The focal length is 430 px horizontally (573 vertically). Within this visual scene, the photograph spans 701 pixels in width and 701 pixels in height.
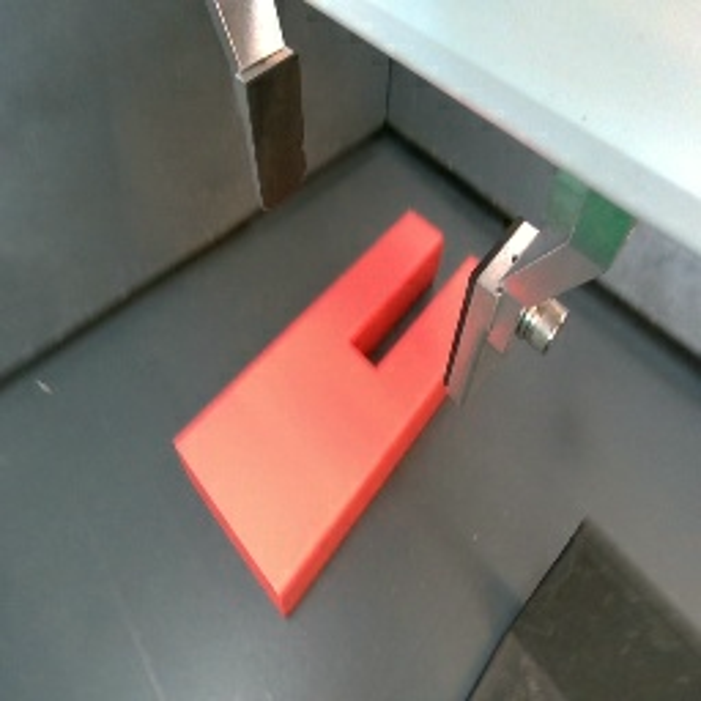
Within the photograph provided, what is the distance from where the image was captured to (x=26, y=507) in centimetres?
17.6

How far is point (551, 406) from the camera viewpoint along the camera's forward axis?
206mm

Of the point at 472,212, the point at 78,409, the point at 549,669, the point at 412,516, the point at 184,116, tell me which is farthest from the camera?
the point at 472,212

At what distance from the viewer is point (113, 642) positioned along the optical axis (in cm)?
15.4

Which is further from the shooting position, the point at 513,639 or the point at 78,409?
the point at 78,409

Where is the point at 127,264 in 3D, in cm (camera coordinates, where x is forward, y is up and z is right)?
(22.2, 3.4, -11.2)

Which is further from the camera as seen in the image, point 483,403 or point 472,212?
point 472,212

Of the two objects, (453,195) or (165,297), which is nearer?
(165,297)

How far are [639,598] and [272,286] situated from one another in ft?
0.622

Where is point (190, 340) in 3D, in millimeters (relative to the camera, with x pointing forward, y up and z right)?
(219, 4, -78)

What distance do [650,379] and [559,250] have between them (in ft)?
0.559

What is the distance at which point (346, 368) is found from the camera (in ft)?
0.603

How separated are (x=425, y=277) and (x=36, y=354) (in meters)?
0.196

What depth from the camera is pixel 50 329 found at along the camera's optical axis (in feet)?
0.676

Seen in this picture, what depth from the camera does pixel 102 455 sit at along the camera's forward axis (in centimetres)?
18.8

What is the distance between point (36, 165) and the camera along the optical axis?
200 mm

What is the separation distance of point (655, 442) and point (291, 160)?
190 millimetres

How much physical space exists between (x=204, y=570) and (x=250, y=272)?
0.410ft

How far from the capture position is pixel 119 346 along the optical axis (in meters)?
0.217

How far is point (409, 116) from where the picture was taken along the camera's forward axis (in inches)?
11.61

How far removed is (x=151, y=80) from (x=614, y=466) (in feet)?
0.884

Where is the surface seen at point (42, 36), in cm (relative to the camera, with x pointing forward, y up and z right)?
(20.0, 11.1, -14.1)

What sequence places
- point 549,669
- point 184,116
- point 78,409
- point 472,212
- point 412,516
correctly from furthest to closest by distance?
point 472,212 > point 184,116 > point 78,409 > point 412,516 > point 549,669
